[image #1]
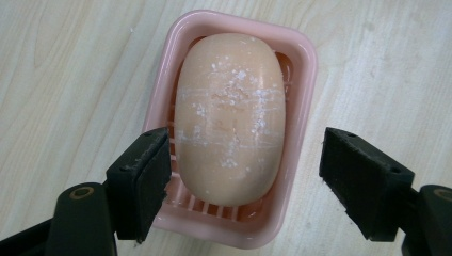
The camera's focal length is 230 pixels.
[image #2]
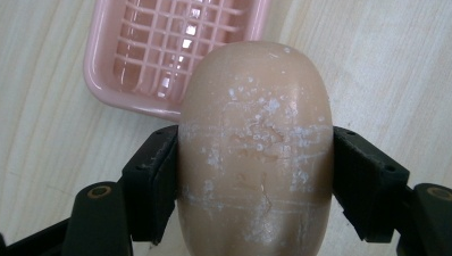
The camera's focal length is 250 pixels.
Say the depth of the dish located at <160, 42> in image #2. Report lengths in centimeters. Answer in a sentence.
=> The dish located at <160, 42> in image #2 sits 14.2 centimeters from the camera.
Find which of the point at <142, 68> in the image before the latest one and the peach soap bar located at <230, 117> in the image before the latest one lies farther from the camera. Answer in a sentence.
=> Of the two, the point at <142, 68> in the image before the latest one and the peach soap bar located at <230, 117> in the image before the latest one, the farther is the point at <142, 68> in the image before the latest one.
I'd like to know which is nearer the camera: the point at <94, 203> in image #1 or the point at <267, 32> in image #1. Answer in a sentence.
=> Checking the point at <94, 203> in image #1 against the point at <267, 32> in image #1, the one with less depth is the point at <94, 203> in image #1.
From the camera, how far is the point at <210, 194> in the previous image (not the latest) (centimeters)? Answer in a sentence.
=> The distance from the camera to the point at <210, 194> in the previous image (not the latest) comes out to 11.5 centimeters.
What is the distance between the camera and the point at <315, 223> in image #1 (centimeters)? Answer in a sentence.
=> The range from the camera to the point at <315, 223> in image #1 is 15.3 centimeters.
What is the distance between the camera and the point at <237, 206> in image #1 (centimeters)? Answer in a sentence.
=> Seen from the camera, the point at <237, 206> in image #1 lies at a depth of 13.3 centimeters.
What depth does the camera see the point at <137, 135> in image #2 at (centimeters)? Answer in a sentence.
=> The camera sees the point at <137, 135> in image #2 at a depth of 15.7 centimeters.
